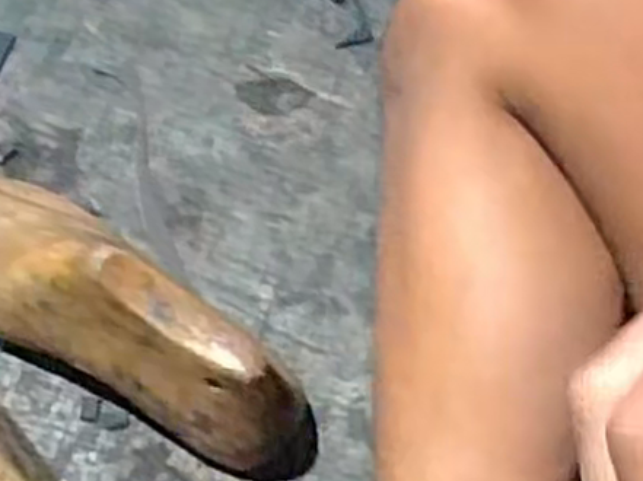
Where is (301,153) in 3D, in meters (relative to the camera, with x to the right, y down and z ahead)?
(-0.012, -0.051, 0.623)

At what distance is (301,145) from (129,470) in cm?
21.0

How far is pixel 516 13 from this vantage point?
398 mm

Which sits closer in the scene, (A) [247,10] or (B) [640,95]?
(B) [640,95]

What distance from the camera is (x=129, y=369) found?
1.641 ft

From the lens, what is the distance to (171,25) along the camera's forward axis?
66.4 cm

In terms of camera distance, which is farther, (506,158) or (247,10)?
(247,10)

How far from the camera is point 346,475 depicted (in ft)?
1.738

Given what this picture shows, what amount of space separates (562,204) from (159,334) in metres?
0.186

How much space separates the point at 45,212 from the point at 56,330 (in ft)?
0.253

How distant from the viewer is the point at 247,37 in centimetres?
66.2

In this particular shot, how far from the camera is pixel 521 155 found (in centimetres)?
41.1

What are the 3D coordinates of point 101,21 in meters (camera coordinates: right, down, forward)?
(-0.138, -0.137, 0.659)

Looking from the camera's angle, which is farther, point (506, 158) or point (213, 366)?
point (213, 366)

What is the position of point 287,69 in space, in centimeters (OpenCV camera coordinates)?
(-2.1, -10.6, 65.4)

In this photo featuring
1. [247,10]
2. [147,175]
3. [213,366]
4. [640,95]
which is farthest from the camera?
[247,10]

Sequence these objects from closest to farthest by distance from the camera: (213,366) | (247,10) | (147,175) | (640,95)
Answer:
1. (640,95)
2. (213,366)
3. (147,175)
4. (247,10)

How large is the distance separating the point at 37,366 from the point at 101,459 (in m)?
0.060

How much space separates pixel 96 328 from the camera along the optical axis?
497mm

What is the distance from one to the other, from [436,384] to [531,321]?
4.3cm

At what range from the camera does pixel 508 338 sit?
40.9 centimetres

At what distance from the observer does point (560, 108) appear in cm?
40.6

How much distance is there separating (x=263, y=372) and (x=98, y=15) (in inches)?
11.65
